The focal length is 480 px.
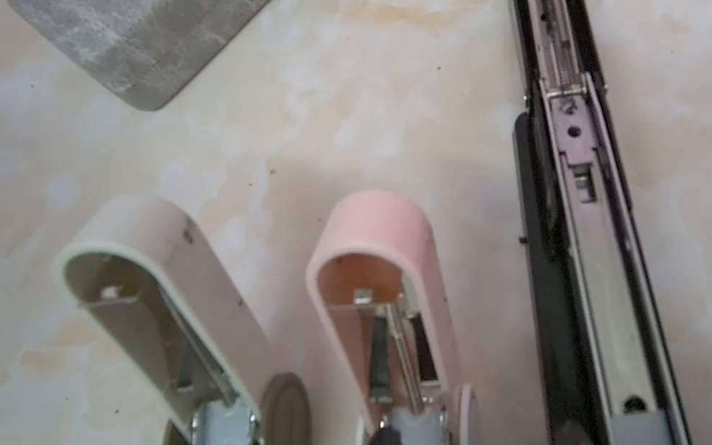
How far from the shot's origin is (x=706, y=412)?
11.4 centimetres

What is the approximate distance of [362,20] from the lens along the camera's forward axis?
0.661 ft

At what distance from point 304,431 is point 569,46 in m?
0.131

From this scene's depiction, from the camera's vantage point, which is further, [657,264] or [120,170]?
[120,170]

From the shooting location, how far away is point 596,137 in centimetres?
12.2

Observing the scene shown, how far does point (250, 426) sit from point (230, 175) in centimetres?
9.0

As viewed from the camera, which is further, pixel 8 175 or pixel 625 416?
pixel 8 175

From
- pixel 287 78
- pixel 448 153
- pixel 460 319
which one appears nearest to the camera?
pixel 460 319

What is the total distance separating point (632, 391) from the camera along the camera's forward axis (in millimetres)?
98

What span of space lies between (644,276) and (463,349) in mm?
57

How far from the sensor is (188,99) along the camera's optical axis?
0.215 m

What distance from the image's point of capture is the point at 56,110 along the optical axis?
236 mm

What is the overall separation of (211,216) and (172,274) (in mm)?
83

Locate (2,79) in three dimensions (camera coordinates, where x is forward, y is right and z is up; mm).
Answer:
(254, -150, 61)

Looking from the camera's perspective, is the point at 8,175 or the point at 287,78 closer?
the point at 287,78

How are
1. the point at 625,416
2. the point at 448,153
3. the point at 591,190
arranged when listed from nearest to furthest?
the point at 625,416, the point at 591,190, the point at 448,153

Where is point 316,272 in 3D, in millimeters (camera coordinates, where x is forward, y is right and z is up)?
(92, -6, -8)

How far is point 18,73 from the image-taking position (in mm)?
252

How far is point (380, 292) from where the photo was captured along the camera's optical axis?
0.304 ft

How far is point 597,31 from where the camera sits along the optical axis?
0.163m

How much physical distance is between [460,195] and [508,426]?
6.8 centimetres

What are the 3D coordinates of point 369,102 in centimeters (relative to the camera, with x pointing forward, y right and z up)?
(18.6, 0.7, 4.3)
